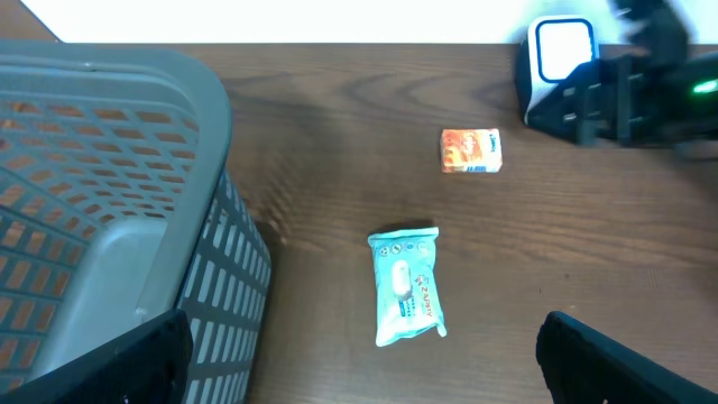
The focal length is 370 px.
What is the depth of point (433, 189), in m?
0.485
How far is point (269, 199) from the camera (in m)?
0.494
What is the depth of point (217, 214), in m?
0.243
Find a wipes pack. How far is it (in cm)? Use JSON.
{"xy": [410, 313], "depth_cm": 39.2}
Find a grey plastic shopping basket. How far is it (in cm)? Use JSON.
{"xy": [130, 240], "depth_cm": 46.0}
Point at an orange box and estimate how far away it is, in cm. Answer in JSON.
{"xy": [469, 145], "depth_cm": 47.6}
